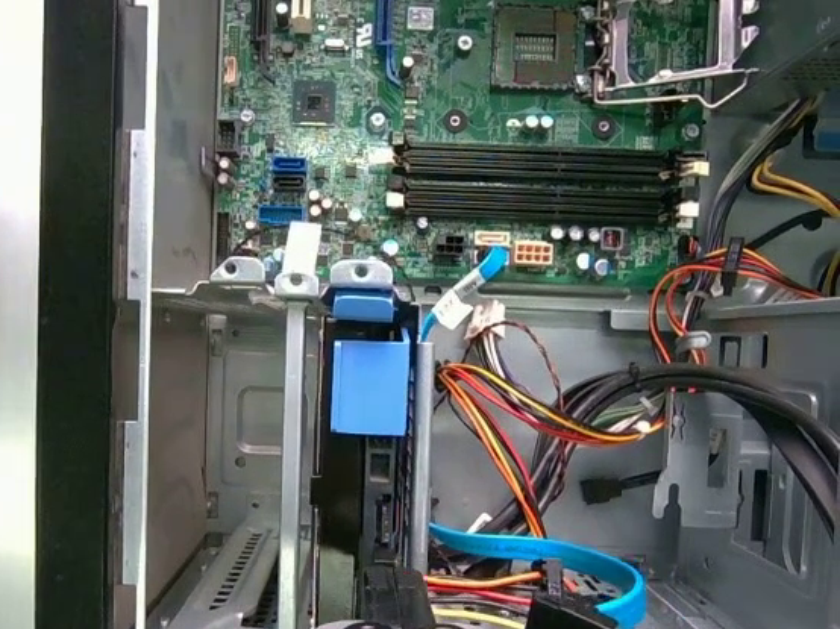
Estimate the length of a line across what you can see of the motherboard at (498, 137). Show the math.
Real size ≈ 24.7 cm
Edge pixels: (217, 135), (701, 140)
Size in the image = √((701 - 217)² + (140 - 135)²) = 484 px
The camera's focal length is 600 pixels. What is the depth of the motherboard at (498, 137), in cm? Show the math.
Depth = focal length × real size / size in the image = 600 × 24.7 / 484 = 30.6 cm
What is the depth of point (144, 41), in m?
0.157
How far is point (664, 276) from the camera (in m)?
0.291
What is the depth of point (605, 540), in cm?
33.0
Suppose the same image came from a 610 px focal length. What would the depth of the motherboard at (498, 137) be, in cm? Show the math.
Depth = focal length × real size / size in the image = 610 × 24.7 / 484 = 31.1 cm
